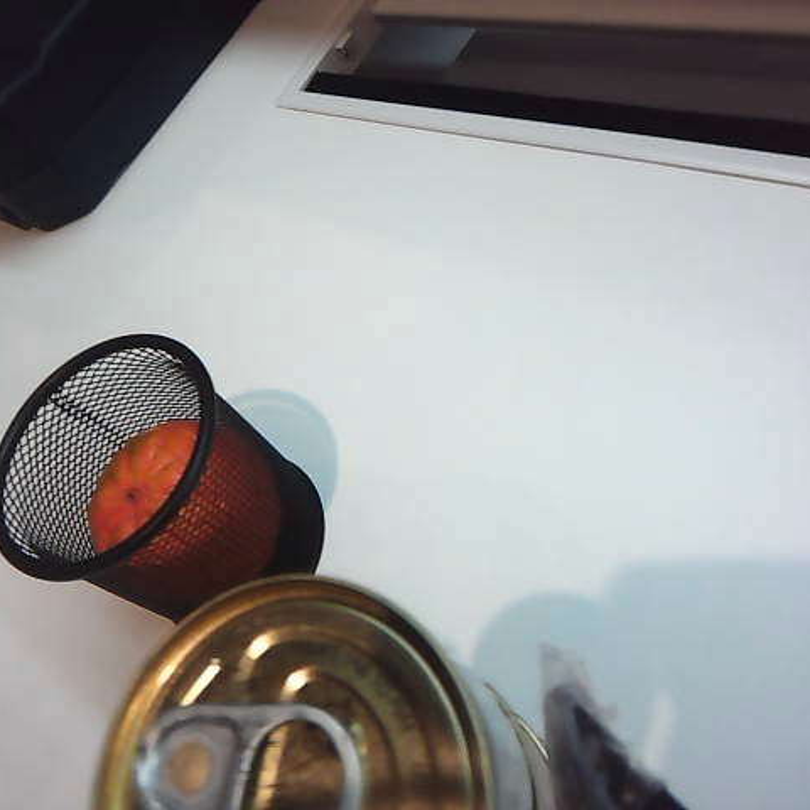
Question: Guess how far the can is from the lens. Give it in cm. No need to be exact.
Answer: 10

